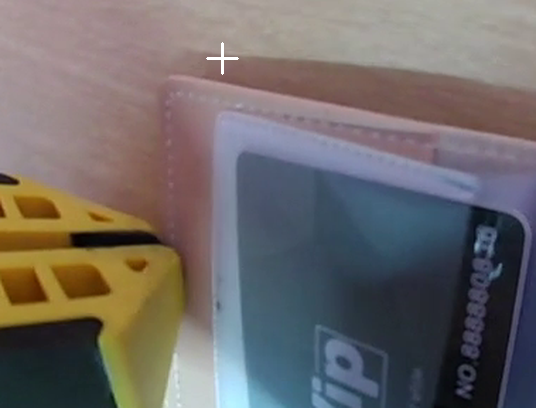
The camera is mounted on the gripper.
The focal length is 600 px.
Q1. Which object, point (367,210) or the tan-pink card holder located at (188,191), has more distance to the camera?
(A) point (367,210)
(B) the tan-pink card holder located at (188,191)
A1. (B) the tan-pink card holder located at (188,191)

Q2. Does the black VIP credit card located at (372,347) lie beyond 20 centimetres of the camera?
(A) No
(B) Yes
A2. (A) No

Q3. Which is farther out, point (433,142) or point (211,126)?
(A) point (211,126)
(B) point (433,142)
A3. (A) point (211,126)

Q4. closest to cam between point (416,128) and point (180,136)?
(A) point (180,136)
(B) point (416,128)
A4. (B) point (416,128)

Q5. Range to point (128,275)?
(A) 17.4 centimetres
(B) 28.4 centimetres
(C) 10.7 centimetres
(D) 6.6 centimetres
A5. (C) 10.7 centimetres

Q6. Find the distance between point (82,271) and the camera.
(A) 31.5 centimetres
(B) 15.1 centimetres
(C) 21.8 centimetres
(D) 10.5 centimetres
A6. (D) 10.5 centimetres

